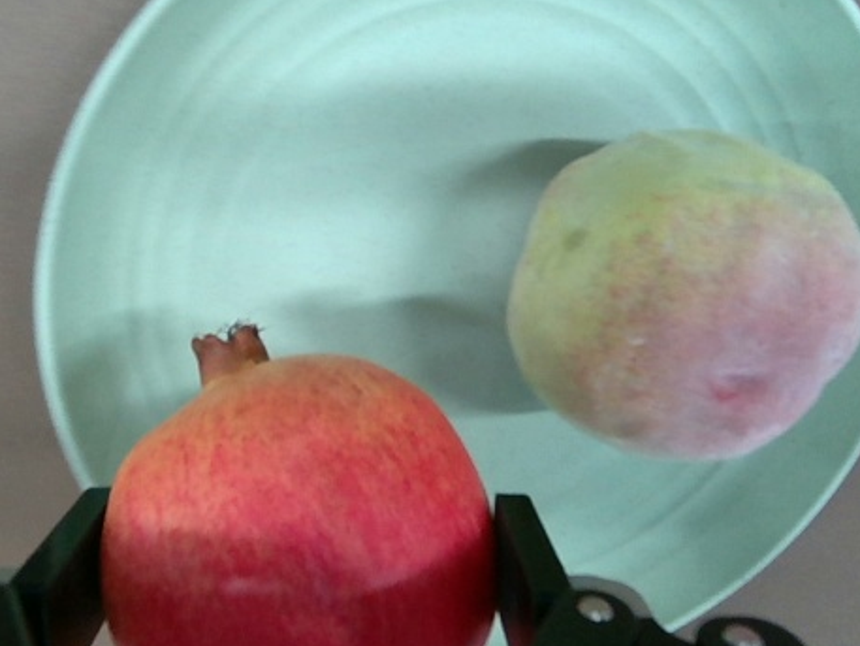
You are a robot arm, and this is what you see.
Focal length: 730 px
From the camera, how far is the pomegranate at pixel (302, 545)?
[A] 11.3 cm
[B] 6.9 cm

A

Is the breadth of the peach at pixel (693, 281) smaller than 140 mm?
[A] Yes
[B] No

A

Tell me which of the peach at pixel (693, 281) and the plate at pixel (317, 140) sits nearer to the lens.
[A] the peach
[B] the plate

A

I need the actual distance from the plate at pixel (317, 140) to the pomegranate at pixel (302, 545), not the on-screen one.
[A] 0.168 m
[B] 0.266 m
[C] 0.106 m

C

